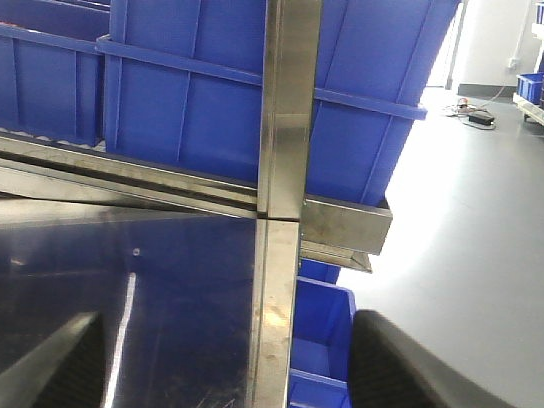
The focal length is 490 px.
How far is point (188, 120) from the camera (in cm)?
75.8
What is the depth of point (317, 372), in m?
1.311
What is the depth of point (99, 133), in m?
0.842
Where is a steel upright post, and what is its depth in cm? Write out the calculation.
Pixel: (286, 110)
Opposite edges: (255, 237), (299, 241)
Size in the image = √((299 - 255)² + (241 - 237)²) = 44 px
Physical size ≈ 5.9 cm
Distance from the camera = focal length × physical size / size in the image = 490 × 5.9 / 44 = 65.7 cm
